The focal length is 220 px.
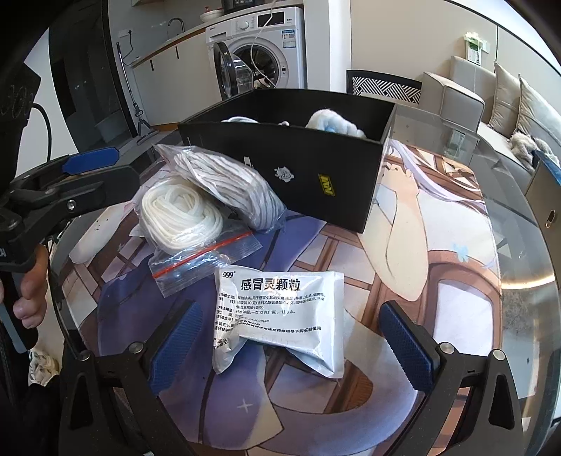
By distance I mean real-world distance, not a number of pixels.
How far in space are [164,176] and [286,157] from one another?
0.20 metres

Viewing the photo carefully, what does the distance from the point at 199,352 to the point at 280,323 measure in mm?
56

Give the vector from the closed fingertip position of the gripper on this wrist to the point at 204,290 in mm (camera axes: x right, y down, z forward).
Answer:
(-60, -4, 7)

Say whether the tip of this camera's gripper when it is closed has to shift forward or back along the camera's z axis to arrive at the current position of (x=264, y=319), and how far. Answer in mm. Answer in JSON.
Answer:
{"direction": "back", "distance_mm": 22}

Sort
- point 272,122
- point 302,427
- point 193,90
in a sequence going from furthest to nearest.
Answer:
1. point 193,90
2. point 272,122
3. point 302,427

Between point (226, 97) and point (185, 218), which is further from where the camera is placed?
point (226, 97)

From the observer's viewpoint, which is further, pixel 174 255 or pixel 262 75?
pixel 262 75

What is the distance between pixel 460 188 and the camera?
0.618 feet

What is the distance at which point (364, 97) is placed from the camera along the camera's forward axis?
6.69 inches

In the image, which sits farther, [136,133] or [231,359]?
[136,133]

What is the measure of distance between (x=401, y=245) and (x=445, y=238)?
0.05 meters

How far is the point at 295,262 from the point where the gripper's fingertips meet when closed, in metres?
0.03

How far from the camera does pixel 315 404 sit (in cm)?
8.9

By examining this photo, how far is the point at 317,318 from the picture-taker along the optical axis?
0.10 m

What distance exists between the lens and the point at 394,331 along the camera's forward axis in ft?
0.29

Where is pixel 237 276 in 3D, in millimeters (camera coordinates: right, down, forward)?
(-33, 21, 129)

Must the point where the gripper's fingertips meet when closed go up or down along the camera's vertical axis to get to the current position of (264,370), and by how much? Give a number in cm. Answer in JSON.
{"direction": "down", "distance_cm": 3.3}

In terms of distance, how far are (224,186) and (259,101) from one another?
6.88 inches

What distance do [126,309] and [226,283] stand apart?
0.311 feet

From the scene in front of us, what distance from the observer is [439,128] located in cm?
36.6

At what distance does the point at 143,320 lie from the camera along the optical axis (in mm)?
121

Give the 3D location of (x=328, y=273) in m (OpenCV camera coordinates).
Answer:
(0.023, 0.018, 0.128)

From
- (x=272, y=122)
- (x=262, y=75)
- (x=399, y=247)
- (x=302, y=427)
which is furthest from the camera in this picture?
(x=262, y=75)

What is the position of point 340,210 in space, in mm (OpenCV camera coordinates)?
(36, -23, 151)

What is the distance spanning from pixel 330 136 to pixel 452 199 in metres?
0.16

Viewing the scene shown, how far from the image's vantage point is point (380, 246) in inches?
5.83

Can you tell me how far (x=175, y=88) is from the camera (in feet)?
4.12
